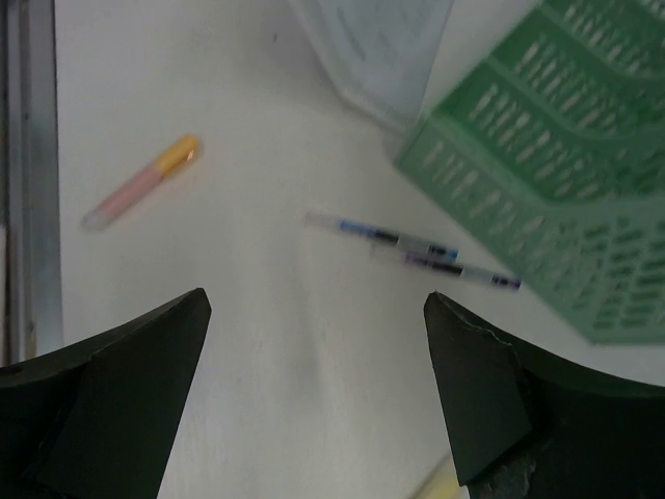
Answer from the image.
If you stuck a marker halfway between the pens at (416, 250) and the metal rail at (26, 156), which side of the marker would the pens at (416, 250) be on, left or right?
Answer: right
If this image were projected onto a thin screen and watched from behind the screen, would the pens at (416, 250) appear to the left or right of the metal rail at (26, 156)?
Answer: left
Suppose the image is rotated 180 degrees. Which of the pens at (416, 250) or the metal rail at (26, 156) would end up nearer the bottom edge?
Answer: the metal rail
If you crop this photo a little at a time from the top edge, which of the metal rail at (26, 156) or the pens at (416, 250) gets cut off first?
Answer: the metal rail
